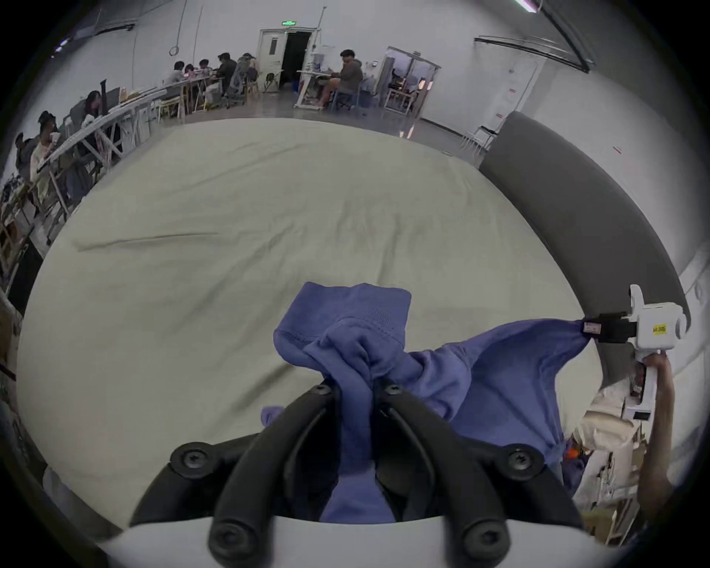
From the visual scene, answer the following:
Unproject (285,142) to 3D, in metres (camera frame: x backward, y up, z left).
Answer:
(-0.609, 0.503, 0.247)

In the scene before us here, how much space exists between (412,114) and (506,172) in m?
6.51

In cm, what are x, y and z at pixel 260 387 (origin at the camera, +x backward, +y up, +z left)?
(-21.7, -12.3, 11.4)

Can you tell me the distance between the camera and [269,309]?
27.6 cm

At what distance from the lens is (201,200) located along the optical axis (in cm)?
36.1

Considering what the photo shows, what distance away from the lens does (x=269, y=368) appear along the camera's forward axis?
0.764ft

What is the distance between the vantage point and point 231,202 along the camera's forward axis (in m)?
0.38

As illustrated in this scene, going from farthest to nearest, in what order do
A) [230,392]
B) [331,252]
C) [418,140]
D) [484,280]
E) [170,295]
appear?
[418,140]
[484,280]
[331,252]
[170,295]
[230,392]

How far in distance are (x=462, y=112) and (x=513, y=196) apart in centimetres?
724.7

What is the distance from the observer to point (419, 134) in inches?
144.54

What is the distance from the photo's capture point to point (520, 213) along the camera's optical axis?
85.6 centimetres

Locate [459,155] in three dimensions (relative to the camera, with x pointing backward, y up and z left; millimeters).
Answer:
(-3545, 2725, -2200)

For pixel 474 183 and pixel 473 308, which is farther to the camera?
pixel 474 183

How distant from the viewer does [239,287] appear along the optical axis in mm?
281

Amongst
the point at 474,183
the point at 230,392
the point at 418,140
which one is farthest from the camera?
the point at 418,140

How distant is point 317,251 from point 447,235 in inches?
13.16

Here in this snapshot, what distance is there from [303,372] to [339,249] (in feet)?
0.71

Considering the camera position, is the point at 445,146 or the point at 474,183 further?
the point at 445,146

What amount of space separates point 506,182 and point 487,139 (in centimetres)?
614.9

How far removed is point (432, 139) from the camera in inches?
145.48

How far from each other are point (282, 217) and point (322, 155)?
0.35 m

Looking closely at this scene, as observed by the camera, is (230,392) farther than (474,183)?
No

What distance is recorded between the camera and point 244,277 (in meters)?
0.29
